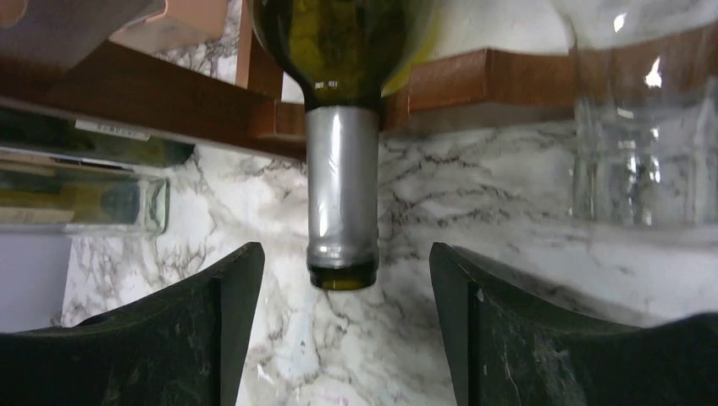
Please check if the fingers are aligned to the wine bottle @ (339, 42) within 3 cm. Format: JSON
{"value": false}
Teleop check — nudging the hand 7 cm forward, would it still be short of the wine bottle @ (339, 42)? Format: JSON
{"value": false}
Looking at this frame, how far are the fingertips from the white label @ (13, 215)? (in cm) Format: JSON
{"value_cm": 32.8}
